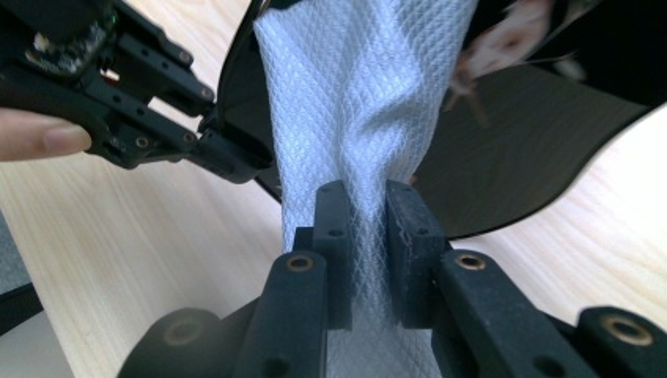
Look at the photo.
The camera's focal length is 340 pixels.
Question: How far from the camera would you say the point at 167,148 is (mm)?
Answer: It's about 165 mm away.

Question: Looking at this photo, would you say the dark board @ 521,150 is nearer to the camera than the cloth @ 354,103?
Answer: No

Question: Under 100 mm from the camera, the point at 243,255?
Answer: No

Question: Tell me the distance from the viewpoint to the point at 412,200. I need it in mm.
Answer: 79 mm or so.

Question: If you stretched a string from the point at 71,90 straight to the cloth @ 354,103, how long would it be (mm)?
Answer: Approximately 120 mm.

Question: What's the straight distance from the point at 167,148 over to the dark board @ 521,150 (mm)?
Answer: Roughly 172 mm in a straight line.

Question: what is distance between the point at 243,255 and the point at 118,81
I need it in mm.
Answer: Just about 147 mm.

